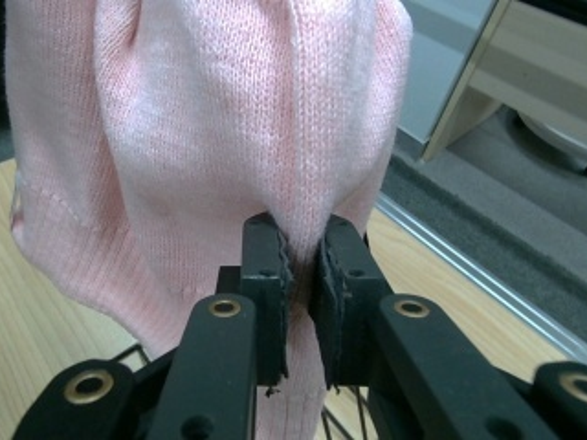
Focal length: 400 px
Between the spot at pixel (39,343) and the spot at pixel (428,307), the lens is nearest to the spot at pixel (428,307).
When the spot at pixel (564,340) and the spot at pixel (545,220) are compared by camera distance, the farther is the spot at pixel (545,220).
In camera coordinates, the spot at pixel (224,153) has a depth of 93 millimetres.
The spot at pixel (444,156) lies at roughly 1551 millimetres from the camera.
